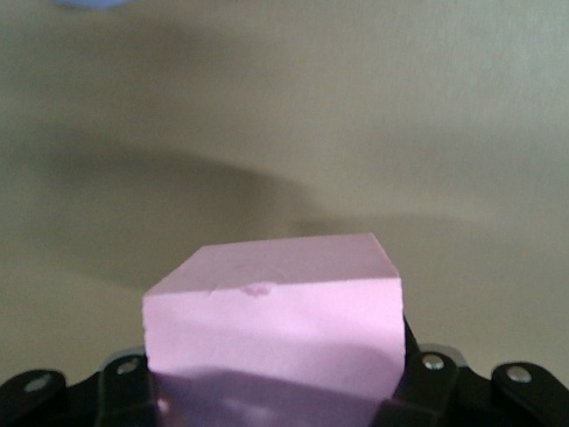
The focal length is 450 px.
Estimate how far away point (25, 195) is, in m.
0.230
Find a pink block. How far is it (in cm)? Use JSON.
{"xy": [269, 333], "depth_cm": 10.9}
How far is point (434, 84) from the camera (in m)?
0.216
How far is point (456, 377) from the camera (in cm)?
10.9
